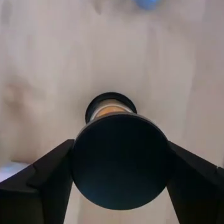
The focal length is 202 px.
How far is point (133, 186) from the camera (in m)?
0.09
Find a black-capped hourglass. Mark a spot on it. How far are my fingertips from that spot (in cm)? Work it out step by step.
Where the fingertips would meet: at (116, 149), depth ~ 11.0 cm
Black-capped hourglass: at (119, 158), depth ~ 9.0 cm
Forward = object depth - fingertip depth = 9.0 - 11.0 = -2.0 cm
Right of the fingertips ~ 0.0 cm
Down from the fingertips ~ 0.1 cm
Distance = sqrt(forward**2 + right**2 + down**2) = sqrt((-2.0)**2 + 0.0**2 + 0.1**2) = 2.0 cm
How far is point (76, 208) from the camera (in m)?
0.22
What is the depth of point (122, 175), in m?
0.09
